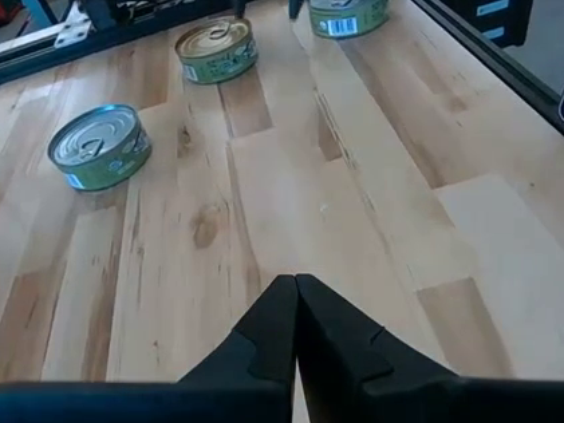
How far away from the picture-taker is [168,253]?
0.981 feet

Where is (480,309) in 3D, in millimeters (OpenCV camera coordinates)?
(101, 50, 225)

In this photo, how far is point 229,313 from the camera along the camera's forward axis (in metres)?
0.26

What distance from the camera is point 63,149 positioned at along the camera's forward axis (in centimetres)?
37.1

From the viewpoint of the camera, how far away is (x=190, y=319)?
0.845 feet

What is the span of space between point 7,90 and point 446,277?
2.008 ft

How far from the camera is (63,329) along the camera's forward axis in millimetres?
272

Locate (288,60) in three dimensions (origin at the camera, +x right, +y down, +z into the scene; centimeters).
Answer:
(0.6, -15.5, 44.9)

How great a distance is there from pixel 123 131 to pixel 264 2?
0.32 m

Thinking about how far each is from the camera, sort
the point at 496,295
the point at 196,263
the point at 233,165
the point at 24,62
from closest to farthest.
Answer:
the point at 496,295, the point at 196,263, the point at 233,165, the point at 24,62

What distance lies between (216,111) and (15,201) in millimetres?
205

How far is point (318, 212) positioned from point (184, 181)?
0.12 m

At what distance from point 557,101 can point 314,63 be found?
21.4cm

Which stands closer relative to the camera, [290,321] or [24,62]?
[290,321]

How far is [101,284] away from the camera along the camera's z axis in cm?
29.2

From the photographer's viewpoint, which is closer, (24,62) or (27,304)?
(27,304)

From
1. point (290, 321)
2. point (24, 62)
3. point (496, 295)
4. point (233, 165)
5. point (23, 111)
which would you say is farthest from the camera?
point (24, 62)

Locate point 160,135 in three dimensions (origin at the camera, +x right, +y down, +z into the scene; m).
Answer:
(-0.116, -0.072, 0.408)

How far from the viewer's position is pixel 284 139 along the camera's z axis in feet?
1.18

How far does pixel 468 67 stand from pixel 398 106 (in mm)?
72

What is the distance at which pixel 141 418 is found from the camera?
0.03 meters

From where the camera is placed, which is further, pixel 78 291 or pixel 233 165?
pixel 233 165

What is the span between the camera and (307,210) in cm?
29.8
